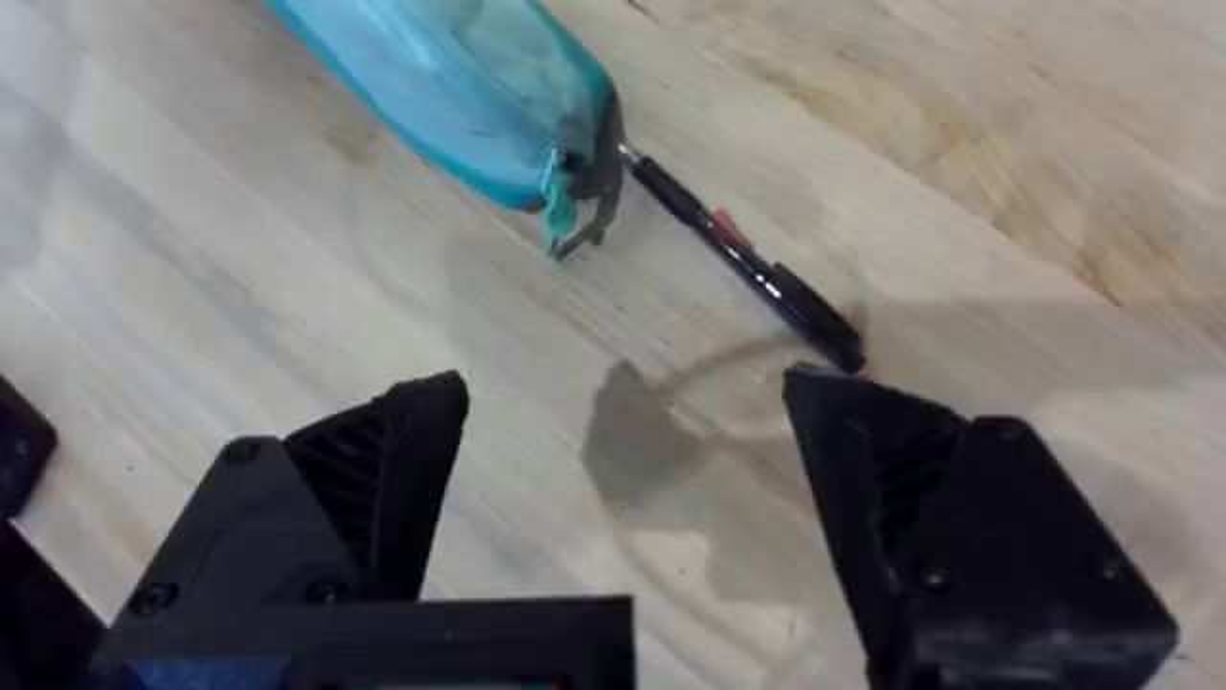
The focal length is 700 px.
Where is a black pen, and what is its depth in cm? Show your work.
Position in the image: (776, 284)
Edges: (622, 142), (864, 365)
Apparent size = √((864 - 622)² + (365 - 142)²) = 329 px
True size ≈ 14.1 cm
Depth = focal length × true size / apparent size = 700 × 14.1 / 329 = 30.0 cm
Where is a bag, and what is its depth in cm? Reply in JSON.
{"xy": [470, 69], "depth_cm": 25.4}
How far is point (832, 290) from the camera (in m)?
0.29
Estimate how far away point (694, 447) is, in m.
0.31
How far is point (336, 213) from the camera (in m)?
0.36
